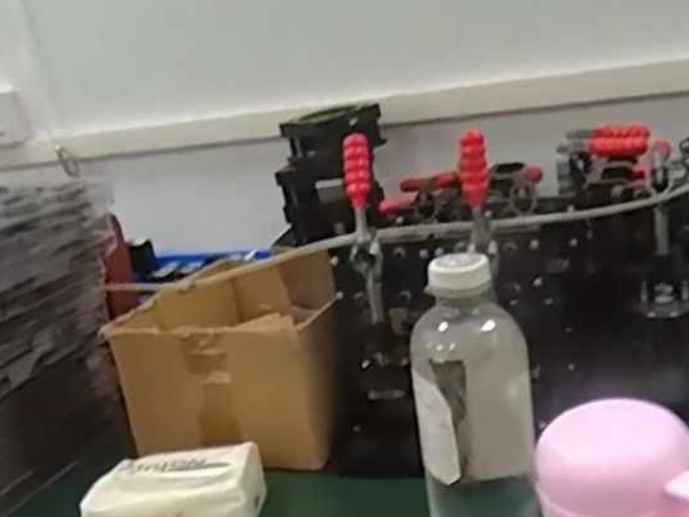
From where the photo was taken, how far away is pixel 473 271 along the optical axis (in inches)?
21.61

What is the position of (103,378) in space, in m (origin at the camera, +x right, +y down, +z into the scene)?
(-0.279, 0.138, 0.923)

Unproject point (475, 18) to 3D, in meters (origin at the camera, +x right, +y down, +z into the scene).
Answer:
(0.252, -0.461, 1.583)

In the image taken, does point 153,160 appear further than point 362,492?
Yes

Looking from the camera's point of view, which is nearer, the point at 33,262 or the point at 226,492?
the point at 226,492

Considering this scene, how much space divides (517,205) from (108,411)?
0.513 m

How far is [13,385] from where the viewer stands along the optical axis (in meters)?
0.801

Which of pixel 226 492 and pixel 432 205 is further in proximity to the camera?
pixel 432 205

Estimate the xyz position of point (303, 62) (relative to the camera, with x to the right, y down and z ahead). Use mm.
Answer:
(-96, -454, 1901)

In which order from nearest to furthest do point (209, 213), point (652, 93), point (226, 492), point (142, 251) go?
point (226, 492)
point (652, 93)
point (142, 251)
point (209, 213)

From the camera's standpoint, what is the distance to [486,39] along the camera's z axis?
160.2 cm

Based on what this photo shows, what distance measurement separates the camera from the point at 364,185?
27.91 inches

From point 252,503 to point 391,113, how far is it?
23.52 inches

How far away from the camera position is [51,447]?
843 millimetres

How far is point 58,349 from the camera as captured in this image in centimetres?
86.7

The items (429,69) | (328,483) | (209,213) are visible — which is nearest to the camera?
(328,483)

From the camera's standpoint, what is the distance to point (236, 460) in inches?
27.48

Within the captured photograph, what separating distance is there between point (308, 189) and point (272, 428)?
0.424 meters

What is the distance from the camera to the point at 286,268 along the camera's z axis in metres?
1.011

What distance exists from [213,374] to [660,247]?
460 mm

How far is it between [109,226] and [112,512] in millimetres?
365

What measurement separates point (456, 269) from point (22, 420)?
1.662 ft

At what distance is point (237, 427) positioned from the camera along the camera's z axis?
794mm
